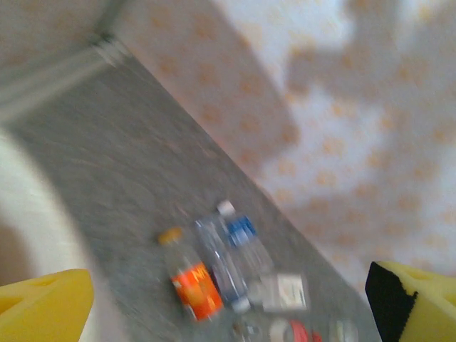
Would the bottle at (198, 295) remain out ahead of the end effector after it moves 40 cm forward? No
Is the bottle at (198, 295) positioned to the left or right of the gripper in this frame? Left
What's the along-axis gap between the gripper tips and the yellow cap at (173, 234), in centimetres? 30.5 cm
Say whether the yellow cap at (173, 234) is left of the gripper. Yes
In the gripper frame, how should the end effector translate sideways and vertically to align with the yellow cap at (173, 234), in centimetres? Left 9.1 cm and down 22.7 cm
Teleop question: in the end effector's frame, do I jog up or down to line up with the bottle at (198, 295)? Down
